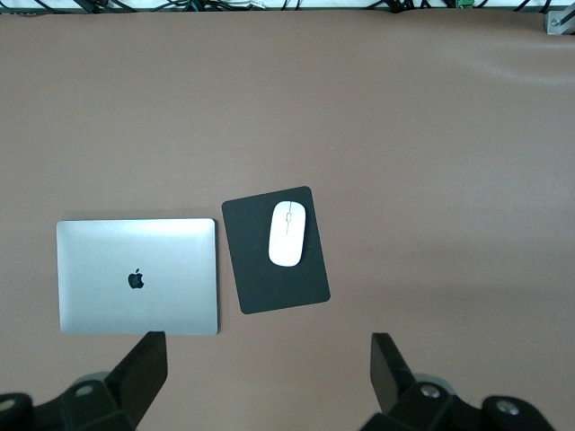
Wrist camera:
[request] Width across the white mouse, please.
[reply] 5.6 centimeters
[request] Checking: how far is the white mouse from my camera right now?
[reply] It's about 60.4 centimeters away.
